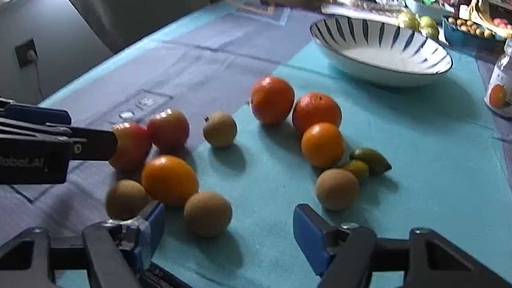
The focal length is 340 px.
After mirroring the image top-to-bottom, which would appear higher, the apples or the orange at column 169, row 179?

the orange

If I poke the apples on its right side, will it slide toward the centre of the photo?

no

